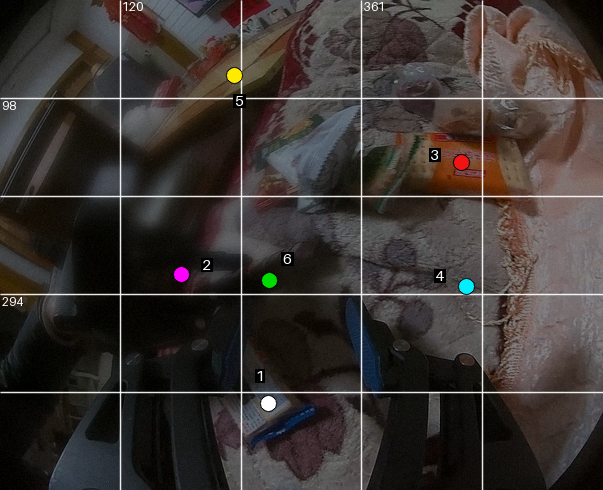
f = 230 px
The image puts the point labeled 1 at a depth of 134 mm.
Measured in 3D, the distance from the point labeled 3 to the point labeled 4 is 90 mm.
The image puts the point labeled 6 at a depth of 201 mm.
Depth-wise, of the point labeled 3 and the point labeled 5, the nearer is the point labeled 3.
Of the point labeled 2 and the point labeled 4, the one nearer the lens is the point labeled 4.
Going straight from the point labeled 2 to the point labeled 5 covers 664 mm.
